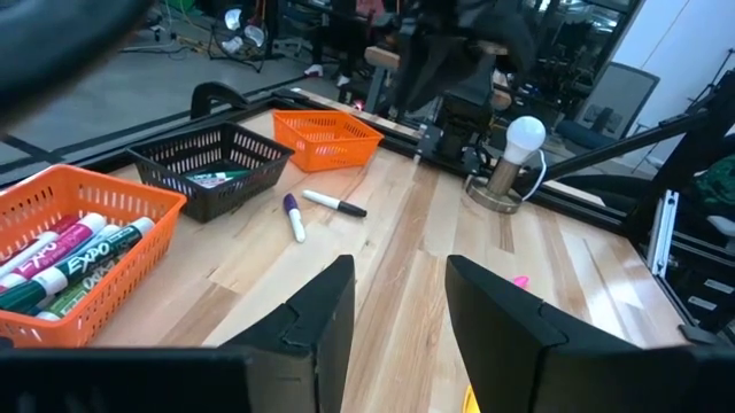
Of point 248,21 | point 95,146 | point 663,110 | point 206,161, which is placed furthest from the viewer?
point 248,21

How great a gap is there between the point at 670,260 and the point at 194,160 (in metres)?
0.810

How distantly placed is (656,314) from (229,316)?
0.528 meters

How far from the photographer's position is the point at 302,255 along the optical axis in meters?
0.397

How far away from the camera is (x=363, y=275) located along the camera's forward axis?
39.5cm

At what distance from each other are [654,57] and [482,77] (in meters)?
3.954

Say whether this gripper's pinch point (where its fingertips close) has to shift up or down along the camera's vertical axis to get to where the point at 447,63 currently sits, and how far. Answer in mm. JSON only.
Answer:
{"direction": "up", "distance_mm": 162}

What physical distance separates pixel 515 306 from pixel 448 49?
328 mm

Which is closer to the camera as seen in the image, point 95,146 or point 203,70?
point 95,146

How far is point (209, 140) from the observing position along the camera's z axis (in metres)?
0.485

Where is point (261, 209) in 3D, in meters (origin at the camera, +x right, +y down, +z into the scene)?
(-0.131, -0.001, 0.448)

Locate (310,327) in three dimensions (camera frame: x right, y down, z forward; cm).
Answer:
(-1.0, 2.0, 6.4)

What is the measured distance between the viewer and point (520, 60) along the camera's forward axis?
335mm

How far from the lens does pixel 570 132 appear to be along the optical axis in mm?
3199

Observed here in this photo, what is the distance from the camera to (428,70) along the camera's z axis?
0.365 metres

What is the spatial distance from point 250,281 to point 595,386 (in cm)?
33.2

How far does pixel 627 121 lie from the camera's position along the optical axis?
3.019 meters

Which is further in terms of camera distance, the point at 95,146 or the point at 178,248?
the point at 95,146

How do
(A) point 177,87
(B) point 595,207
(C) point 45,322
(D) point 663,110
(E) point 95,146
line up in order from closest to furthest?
(C) point 45,322 → (B) point 595,207 → (E) point 95,146 → (A) point 177,87 → (D) point 663,110

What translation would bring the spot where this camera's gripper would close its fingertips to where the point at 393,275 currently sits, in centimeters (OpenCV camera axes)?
(1.5, 5.3, 29.8)

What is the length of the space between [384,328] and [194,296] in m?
0.167

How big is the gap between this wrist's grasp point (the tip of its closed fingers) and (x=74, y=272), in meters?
0.270

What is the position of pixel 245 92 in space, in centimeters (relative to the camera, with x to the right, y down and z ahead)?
(-115.7, -109.2, 343.6)

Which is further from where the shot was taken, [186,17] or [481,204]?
[186,17]

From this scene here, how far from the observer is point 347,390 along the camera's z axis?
0.278 m

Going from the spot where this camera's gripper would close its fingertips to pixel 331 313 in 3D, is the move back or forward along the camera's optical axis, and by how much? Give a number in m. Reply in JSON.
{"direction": "back", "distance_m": 0.039}

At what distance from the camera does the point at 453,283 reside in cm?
9.9
